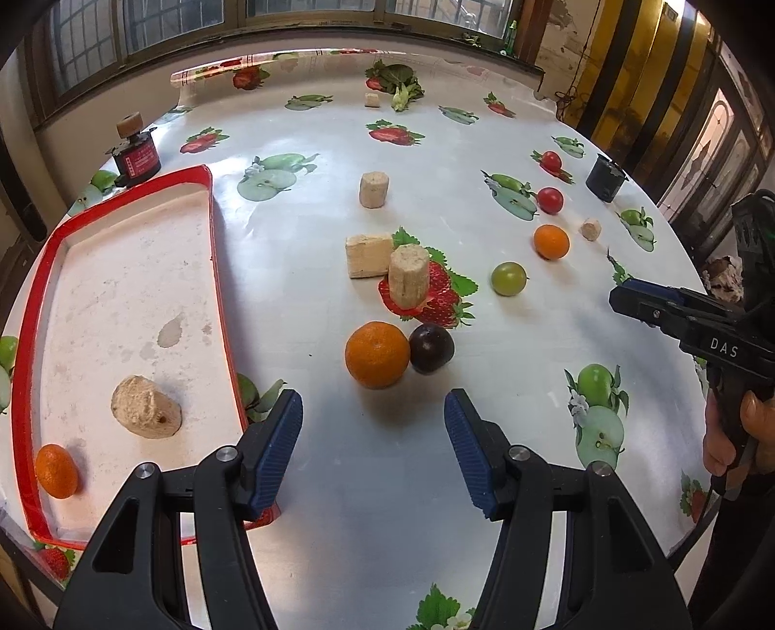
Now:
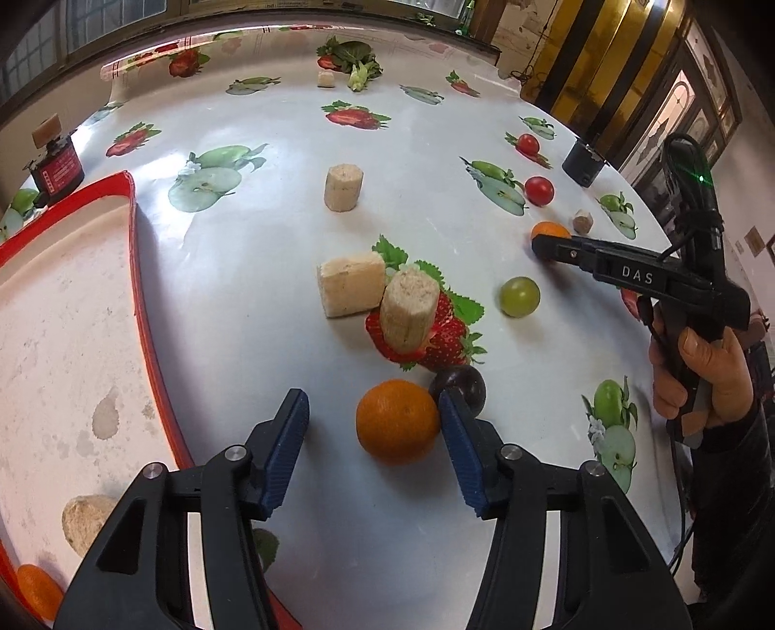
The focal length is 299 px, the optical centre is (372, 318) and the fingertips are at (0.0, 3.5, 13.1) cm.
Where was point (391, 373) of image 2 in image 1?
[387, 319]
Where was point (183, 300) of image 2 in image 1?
[245, 260]
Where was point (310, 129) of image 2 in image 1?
[355, 143]
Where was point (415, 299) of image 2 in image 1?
[409, 263]
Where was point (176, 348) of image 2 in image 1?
[235, 291]
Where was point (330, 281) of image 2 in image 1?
[352, 249]
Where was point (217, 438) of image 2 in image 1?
[257, 352]
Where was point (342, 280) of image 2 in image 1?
[361, 249]
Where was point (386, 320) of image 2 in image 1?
[390, 280]
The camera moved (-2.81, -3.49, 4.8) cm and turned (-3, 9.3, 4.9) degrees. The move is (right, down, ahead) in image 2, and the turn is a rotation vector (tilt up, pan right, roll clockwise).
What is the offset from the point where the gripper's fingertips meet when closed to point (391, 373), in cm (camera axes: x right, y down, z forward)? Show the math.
Match in image 1: (387, 319)
Lens distortion: small
With the camera's turn undone = (387, 319) rotated by (3, -9.3, -4.9) degrees = (338, 304)
Disparity in y = 304 - 373 = -69 px
Pixels from centre = 304 - 318 = -14 px
Depth = (focal length * move down - pixels from centre * move ahead) / disparity = (299 * (-3.49) - (-14) * 4.8) / (-69) = (-1043.51 - (-67.2)) / (-69) = -976.31 / (-69) = 14.1 cm
Right of the camera = (x - centre x) * depth / focal length = (391 - 372) * 14.1 / 299 = 0.9 cm
Down from the camera = (y - centre y) * depth / focal length = (373 - 318) * 14.1 / 299 = 2.6 cm
From the fingertips = (right, down, depth) - fingertips = (0.9, 2.6, 14.1) - (0.0, 3.5, 13.1) = (0.9, -0.9, 1.0) cm
Would closing now pinch that exact spot? maybe
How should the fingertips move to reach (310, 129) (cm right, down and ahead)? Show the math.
Match in image 1: (355, 143)
Lens distortion: too large to triangulate
Estimated depth ~ 25.0 cm
Right of the camera ~ -6.1 cm
Down from the camera ~ -18.8 cm
From the fingertips = (right, down, depth) - fingertips = (-6.1, -18.8, 25.0) - (0.0, 3.5, 13.1) = (-6.1, -22.3, 11.9) cm
Would closing now pinch that exact spot? no
